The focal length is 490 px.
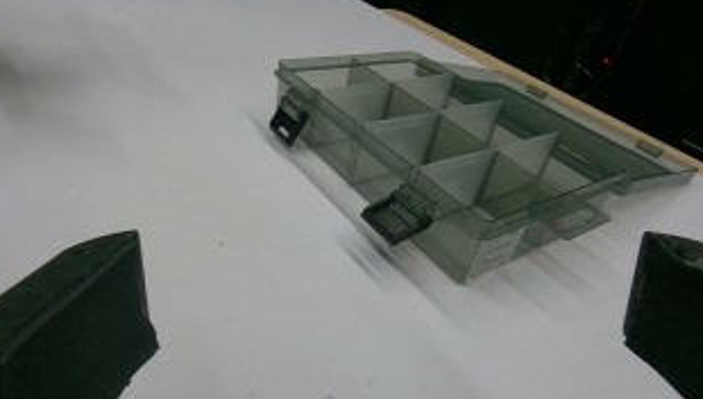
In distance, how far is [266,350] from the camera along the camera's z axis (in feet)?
0.64

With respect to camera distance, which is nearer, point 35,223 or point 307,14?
point 35,223

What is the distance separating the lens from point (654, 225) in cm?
32.6

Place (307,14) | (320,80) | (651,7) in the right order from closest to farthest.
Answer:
(320,80) < (307,14) < (651,7)

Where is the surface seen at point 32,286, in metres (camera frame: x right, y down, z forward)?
(-0.044, 0.012, 0.066)

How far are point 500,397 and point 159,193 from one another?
0.20 metres

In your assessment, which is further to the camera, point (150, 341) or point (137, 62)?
point (137, 62)

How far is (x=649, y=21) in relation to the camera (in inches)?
64.26

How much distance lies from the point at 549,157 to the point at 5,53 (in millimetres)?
407

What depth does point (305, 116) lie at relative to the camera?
31.2 cm

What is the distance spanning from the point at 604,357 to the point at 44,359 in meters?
0.23

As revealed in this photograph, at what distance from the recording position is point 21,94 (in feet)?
1.08

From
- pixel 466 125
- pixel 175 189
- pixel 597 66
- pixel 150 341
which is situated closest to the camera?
pixel 150 341

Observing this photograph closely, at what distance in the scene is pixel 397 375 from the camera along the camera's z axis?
0.641ft

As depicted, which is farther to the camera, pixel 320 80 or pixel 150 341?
pixel 320 80

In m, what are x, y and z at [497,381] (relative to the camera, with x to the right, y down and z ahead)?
(0.060, 0.075, 0.201)

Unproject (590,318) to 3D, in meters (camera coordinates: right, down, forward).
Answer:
(0.118, 0.059, 0.242)

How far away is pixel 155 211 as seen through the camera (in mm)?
253

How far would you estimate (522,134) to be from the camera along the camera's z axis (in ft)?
1.14

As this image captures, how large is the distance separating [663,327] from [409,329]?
14.3 centimetres

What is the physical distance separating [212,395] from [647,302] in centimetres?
14.6

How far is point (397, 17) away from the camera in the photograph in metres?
0.67

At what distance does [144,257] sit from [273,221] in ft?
0.22
